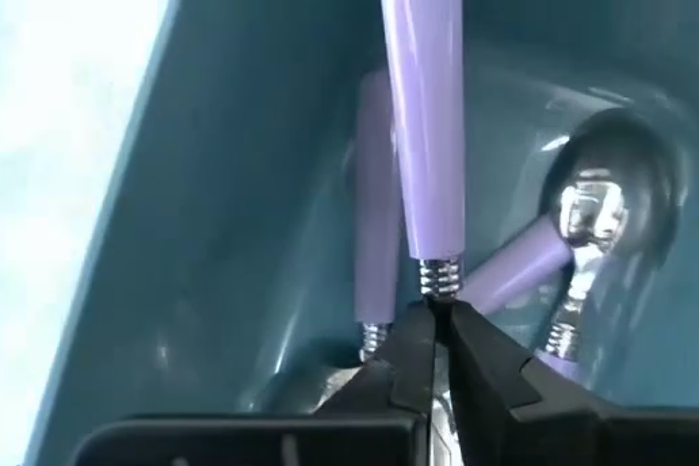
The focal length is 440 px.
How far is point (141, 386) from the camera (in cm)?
10.6
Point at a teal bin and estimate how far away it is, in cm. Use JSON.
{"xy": [213, 306], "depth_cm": 12.3}
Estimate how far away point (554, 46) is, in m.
0.134
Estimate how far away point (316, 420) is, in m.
0.035
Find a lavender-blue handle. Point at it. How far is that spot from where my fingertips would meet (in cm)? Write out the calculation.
Where the fingertips would meet: pixel (439, 324), depth ~ 11.0 cm
Lavender-blue handle: pixel (378, 191), depth ~ 14.2 cm
Forward = object depth - fingertip depth = 14.2 - 11.0 = 3.2 cm
Right of the fingertips ~ -1.7 cm
Down from the fingertips ~ -3.7 cm
Distance = sqrt(forward**2 + right**2 + down**2) = sqrt(3.2**2 + (-1.7)**2 + (-3.7)**2) = 5.2 cm
